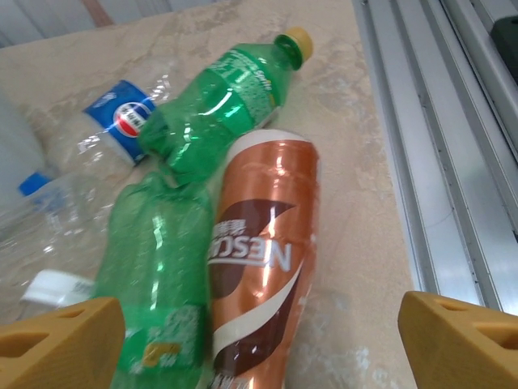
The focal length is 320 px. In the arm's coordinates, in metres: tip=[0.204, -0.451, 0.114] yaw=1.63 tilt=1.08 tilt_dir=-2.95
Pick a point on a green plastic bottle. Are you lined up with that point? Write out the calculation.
Green plastic bottle: pixel (232, 97)
Spot straight below the gripper: (289, 344)
Gap right in the image ≈ -0.028 m
Gap up in the image ≈ 0.152 m
Image right, in the arm's axes = (cos(yaw), sin(yaw)) = (cos(1.63), sin(1.63)) = (-0.059, 0.998)
Image up, in the arm's axes = (-sin(yaw), cos(yaw)) = (-0.998, -0.059)
Move = gap right * image right + gap up * image up = -0.028 * (-0.059, 0.998) + 0.152 * (-0.998, -0.059) = (-0.150, -0.037) m
New position = tip + move = (0.204, -0.451) + (-0.150, -0.037) = (0.054, -0.488) m
Distance to move = sqrt((-0.150)^2 + (-0.037)^2) = 0.154 m
Lined up (within 0.02 m)? 0.154 >= 0.02, so no
